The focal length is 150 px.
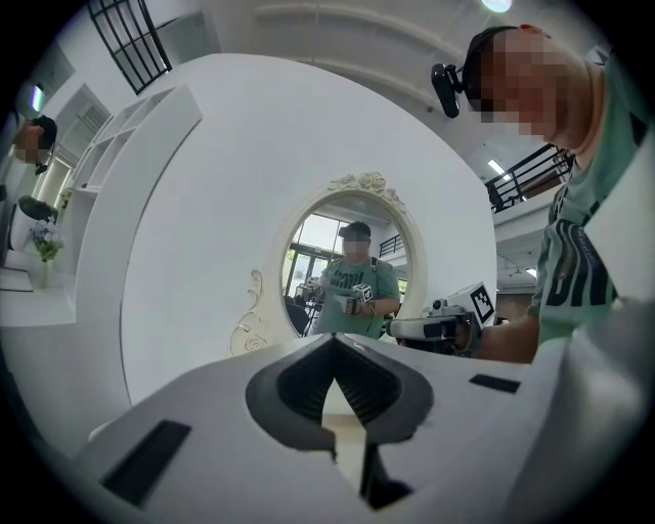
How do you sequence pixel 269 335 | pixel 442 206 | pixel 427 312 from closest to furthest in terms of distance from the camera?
pixel 269 335 < pixel 427 312 < pixel 442 206

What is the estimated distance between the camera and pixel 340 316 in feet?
1.625

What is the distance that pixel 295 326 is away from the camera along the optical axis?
1.538 feet

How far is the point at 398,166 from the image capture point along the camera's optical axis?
0.568 m

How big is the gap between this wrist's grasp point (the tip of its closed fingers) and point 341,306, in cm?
40.5

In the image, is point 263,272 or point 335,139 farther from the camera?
point 335,139

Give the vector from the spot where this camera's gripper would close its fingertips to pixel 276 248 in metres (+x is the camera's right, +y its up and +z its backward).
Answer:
(-0.166, 0.091, -0.341)

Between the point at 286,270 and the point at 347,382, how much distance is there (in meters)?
0.431

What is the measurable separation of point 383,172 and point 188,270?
797mm

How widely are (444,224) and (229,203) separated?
2.809ft

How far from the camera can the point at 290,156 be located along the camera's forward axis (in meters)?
0.516

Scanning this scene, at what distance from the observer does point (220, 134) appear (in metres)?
0.518

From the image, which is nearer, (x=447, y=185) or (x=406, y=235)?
(x=406, y=235)

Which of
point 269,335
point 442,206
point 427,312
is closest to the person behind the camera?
point 269,335

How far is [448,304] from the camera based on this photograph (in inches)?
9.41

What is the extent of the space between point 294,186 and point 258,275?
31.7 centimetres

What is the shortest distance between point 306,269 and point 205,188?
1.667ft

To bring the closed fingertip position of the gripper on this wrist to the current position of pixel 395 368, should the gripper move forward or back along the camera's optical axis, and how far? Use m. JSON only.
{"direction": "back", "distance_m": 0.053}

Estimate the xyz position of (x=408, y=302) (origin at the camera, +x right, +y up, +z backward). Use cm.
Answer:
(28.0, -14.8, -50.1)

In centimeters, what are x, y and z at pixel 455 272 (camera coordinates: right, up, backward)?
(54.3, -5.3, -55.6)

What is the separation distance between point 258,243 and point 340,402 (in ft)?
1.816

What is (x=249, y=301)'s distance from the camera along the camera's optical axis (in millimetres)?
423

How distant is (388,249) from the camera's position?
0.550m

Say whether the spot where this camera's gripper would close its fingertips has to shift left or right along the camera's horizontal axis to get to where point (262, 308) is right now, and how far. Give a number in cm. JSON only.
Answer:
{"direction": "left", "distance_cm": 20.5}

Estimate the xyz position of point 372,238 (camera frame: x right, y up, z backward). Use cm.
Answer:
(15.6, 7.9, -55.2)

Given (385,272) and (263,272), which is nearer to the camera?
(263,272)

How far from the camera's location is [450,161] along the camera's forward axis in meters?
0.690
